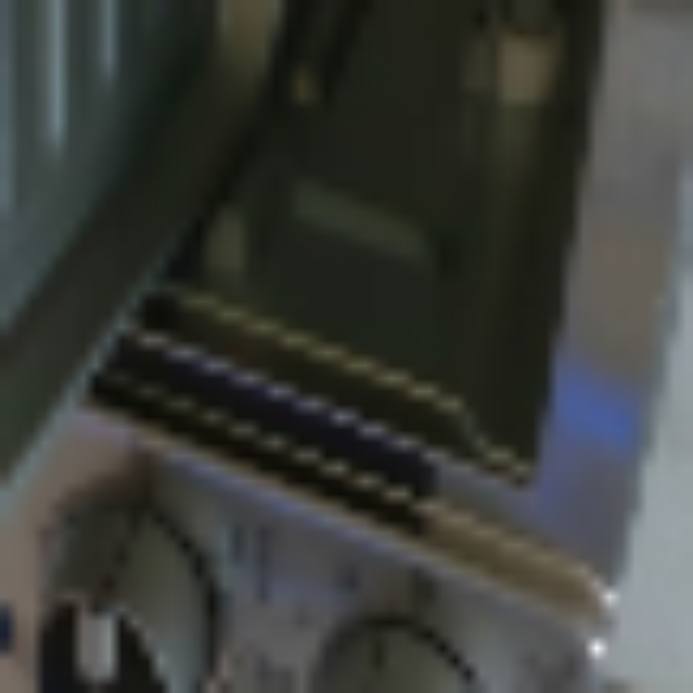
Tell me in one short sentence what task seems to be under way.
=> The camera seems to be held close to an appliance, perhaps to operate it, but the exact task isn't clear.
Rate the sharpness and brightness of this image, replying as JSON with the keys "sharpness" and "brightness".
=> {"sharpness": "very blurry", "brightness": "dim"}
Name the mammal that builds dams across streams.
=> The beaver
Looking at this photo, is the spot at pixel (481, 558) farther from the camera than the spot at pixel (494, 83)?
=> No
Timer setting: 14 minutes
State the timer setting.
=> 14 minutes
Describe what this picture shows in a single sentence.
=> A blurry, tilted close-up shows what looks like a toaster oven with a dark glass front, a silvery frame and round knobs, partly blocked by a dark, ridged object on the left.
